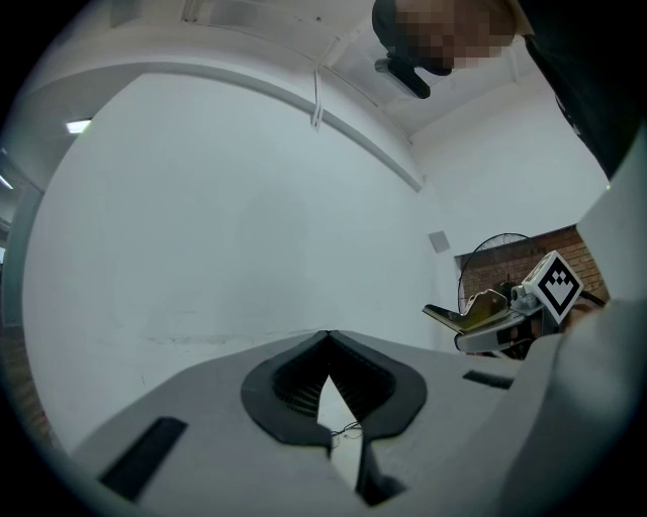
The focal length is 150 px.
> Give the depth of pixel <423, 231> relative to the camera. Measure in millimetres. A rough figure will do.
1182 millimeters
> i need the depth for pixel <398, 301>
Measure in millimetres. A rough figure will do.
750 millimeters
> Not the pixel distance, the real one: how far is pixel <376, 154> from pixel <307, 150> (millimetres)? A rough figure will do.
664 millimeters
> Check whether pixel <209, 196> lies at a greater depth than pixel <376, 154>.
no
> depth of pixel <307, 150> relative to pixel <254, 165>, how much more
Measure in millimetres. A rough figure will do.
158 millimeters
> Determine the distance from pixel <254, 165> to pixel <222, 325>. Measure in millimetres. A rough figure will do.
511 millimeters
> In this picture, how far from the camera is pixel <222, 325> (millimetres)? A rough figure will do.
322 millimeters
